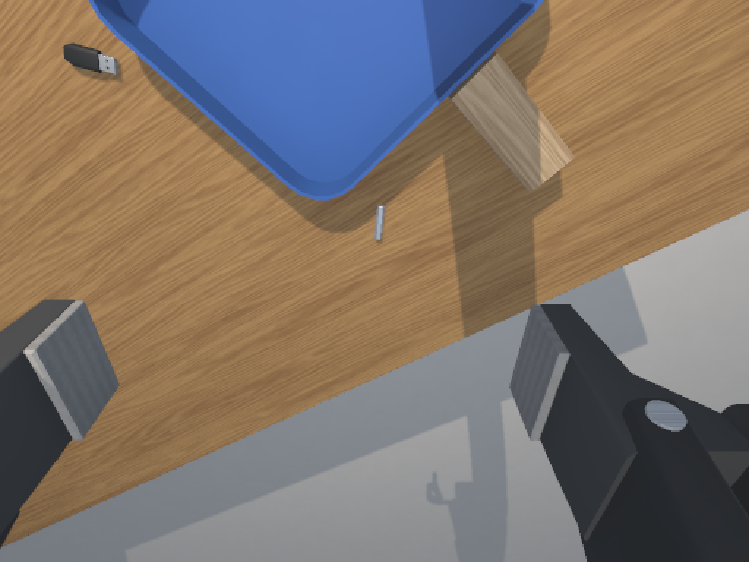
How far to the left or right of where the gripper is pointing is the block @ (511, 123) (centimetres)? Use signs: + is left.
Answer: -13.0
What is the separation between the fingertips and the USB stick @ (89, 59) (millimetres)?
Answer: 387
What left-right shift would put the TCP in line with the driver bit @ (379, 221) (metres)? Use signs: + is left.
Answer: -0.022
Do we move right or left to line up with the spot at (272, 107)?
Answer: left
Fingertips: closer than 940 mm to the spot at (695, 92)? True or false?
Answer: true
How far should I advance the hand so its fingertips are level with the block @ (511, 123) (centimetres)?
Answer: 29.3
